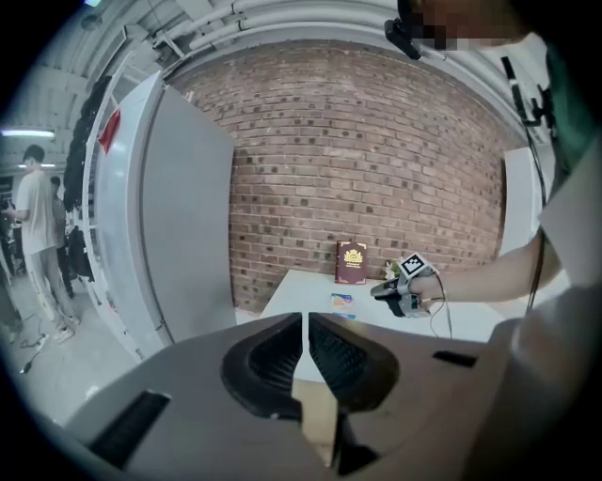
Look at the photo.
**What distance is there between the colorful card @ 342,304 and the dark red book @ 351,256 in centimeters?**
26.4

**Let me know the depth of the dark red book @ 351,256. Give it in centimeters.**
71.8

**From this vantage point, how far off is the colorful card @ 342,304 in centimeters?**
55.1

